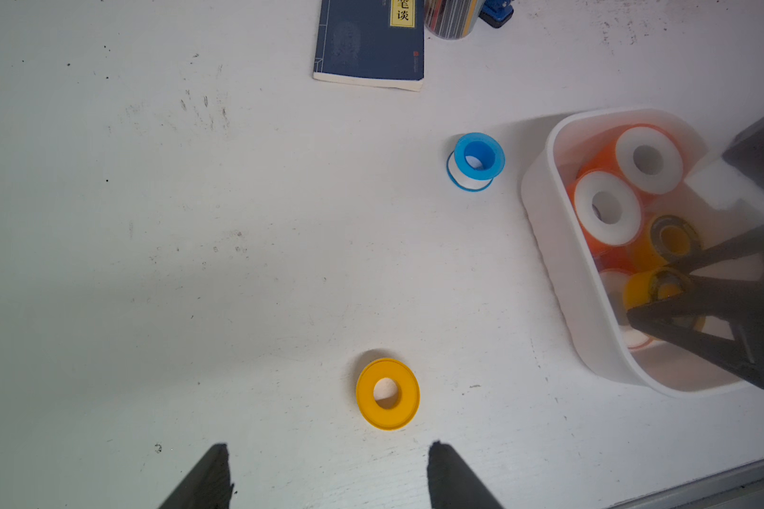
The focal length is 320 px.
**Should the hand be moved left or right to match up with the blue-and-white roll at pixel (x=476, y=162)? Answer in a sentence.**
To line up with the blue-and-white roll at pixel (x=476, y=162), the gripper must shift right.

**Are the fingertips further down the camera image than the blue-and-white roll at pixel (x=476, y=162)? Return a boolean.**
True.

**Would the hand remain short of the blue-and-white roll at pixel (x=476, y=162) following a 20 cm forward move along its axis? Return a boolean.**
True

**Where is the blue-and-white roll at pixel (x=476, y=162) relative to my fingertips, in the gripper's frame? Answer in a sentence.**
In the end effector's own frame, reaching the blue-and-white roll at pixel (x=476, y=162) takes a move of 15.2 cm right, 3.7 cm up and 31.2 cm forward.

